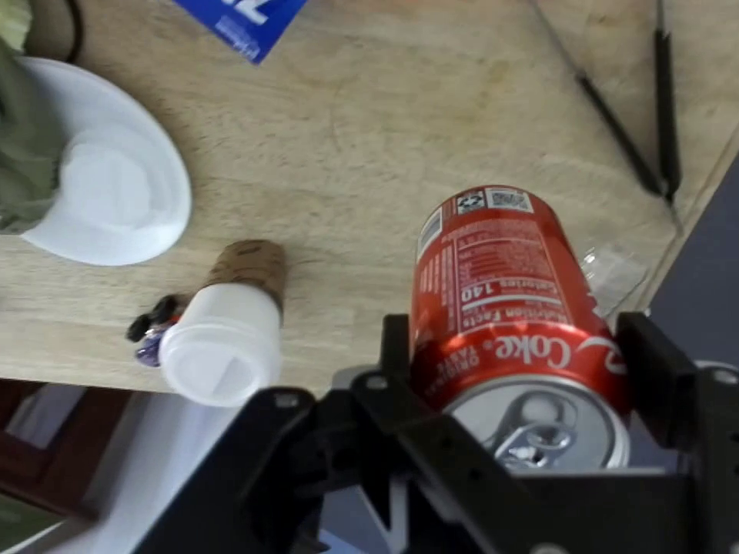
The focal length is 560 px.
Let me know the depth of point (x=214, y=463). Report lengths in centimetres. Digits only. 9.8
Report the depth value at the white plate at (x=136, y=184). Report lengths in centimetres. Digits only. 43.5
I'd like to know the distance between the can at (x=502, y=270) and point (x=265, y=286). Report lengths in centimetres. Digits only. 33.2
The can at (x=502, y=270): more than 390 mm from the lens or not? no
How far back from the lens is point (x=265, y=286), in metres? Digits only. 0.466
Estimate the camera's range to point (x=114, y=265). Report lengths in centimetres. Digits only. 50.6
